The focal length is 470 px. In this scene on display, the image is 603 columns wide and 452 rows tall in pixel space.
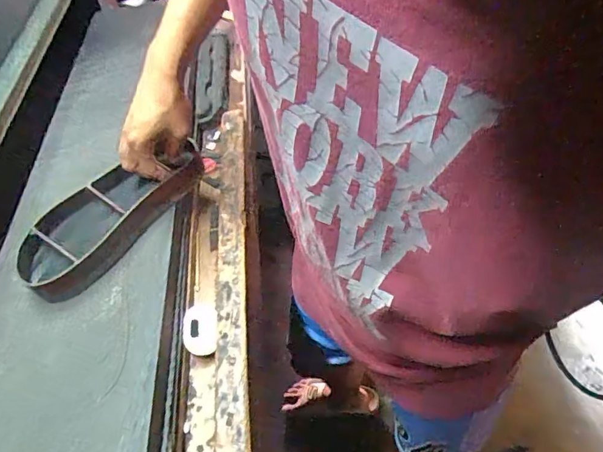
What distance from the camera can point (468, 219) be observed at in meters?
0.280

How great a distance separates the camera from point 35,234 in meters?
0.616

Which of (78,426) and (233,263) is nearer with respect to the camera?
(78,426)

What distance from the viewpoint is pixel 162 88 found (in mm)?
570

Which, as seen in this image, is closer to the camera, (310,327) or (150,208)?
(150,208)

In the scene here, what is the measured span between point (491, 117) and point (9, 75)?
72.3 cm

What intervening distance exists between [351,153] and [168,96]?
1.105 feet

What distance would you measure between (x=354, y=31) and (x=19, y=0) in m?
0.731

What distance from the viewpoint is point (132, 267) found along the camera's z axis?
596 mm

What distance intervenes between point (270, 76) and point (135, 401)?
353 millimetres

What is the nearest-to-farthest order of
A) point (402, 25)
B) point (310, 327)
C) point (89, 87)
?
point (402, 25)
point (310, 327)
point (89, 87)

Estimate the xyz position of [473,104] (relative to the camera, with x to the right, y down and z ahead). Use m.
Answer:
(0.083, -0.059, 0.223)

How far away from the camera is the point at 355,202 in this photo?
0.352 m

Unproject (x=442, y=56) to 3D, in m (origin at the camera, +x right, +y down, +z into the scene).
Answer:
(0.067, -0.080, 0.219)

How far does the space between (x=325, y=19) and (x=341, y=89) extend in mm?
42

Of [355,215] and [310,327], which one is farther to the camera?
[310,327]

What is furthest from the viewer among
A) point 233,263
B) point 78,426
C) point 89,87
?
point 89,87

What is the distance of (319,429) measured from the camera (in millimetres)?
1364

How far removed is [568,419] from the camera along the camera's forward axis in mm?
1362

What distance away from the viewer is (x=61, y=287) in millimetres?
557

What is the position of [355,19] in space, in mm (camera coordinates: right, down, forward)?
(28, -105, 240)

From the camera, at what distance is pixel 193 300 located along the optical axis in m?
0.615

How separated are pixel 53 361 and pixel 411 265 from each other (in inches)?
15.96
